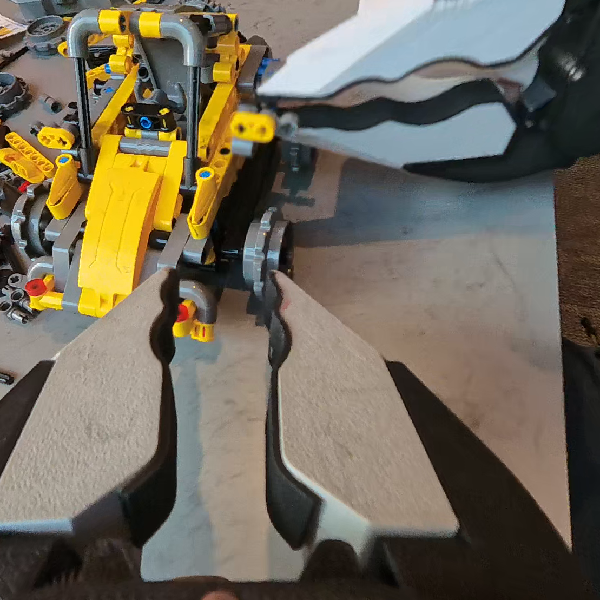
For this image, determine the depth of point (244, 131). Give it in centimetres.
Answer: 15.6 cm
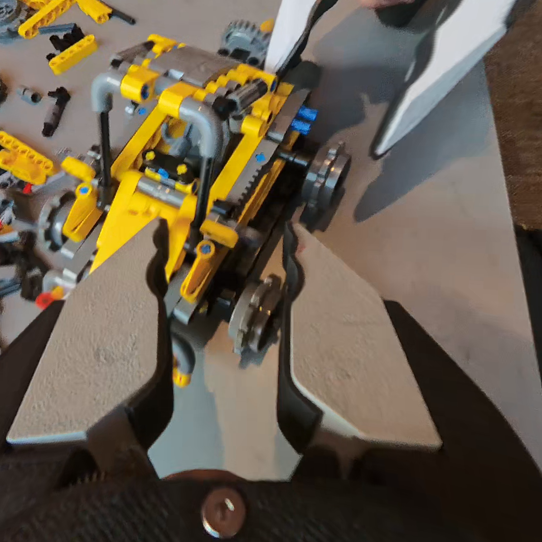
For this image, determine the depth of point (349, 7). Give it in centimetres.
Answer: 26.6 cm
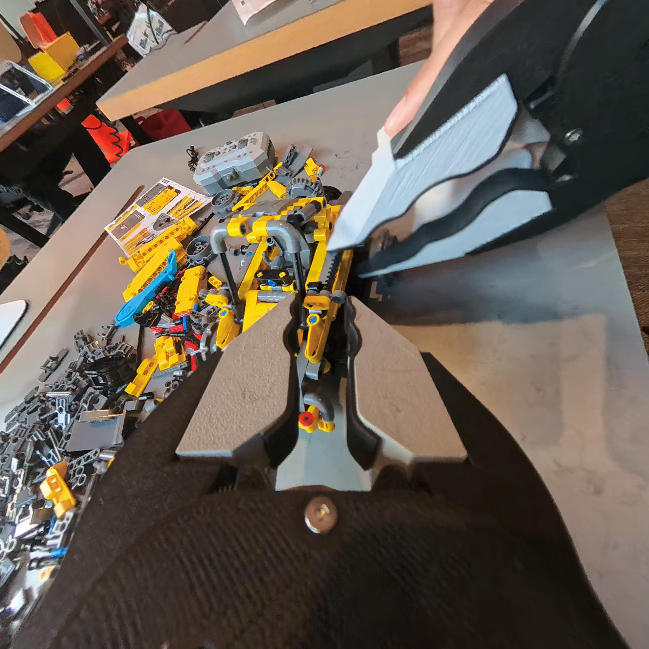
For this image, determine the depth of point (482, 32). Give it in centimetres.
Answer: 8.2 cm
